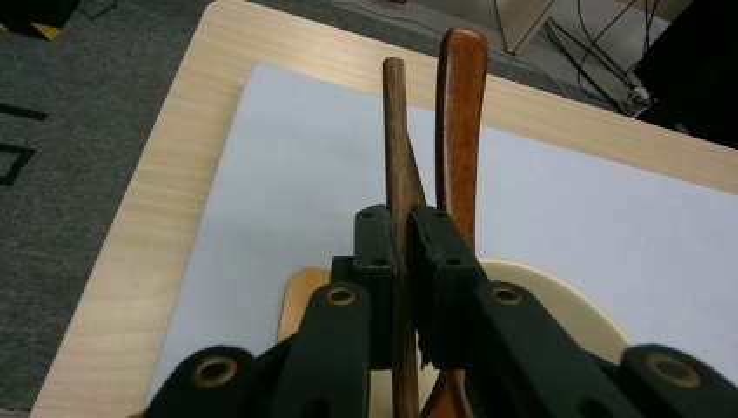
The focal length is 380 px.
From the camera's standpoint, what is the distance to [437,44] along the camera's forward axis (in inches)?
59.25

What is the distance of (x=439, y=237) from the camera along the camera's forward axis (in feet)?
0.285

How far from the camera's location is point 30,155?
0.808 metres

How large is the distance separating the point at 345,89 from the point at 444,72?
0.483 feet

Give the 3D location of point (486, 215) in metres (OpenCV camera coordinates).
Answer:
(0.075, 0.003, 0.237)

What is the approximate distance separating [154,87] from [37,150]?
30.2cm

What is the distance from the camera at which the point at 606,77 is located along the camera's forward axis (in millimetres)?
1799

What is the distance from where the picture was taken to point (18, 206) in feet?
2.468

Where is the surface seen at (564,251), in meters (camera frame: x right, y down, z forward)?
(0.127, 0.027, 0.243)

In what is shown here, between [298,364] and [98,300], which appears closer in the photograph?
[298,364]

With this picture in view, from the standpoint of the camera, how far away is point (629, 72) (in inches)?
70.49

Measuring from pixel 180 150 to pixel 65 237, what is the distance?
736 millimetres

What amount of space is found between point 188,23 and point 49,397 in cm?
125.0

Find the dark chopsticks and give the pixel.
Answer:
[397,138]

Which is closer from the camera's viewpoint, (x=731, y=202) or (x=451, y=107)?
(x=451, y=107)

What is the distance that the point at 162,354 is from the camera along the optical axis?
0.151m

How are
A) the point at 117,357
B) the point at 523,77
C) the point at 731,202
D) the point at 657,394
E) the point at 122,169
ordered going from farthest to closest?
the point at 523,77
the point at 122,169
the point at 731,202
the point at 117,357
the point at 657,394

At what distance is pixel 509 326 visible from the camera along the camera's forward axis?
0.062 m
